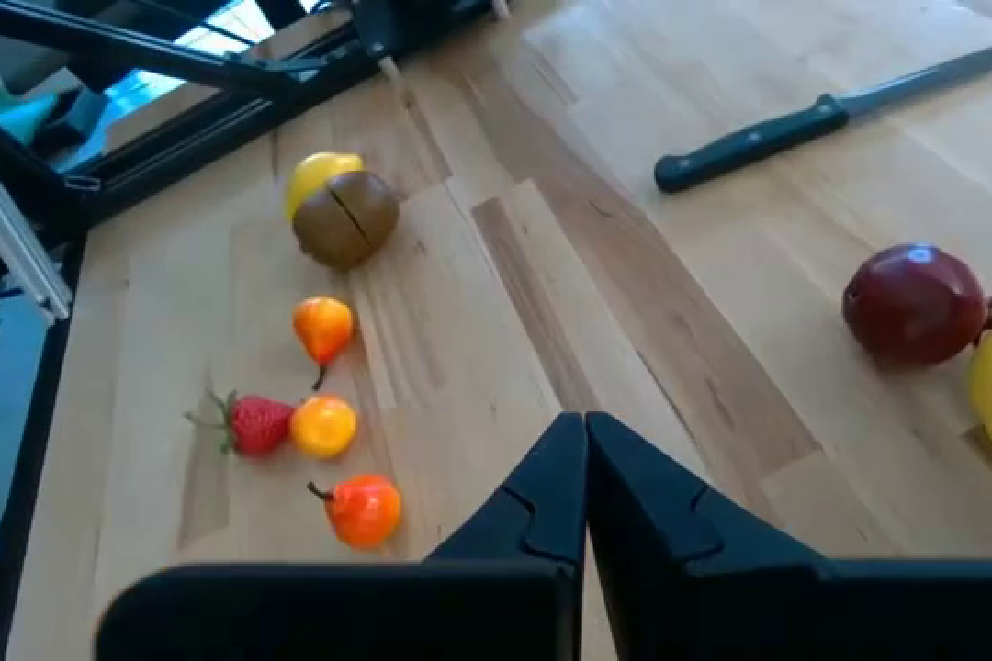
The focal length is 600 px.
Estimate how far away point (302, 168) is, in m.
0.392
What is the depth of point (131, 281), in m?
0.457
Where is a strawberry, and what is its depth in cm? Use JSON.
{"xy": [256, 415], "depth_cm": 30.7}
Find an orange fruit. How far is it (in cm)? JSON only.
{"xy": [362, 502], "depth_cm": 26.1}
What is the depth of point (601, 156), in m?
0.368
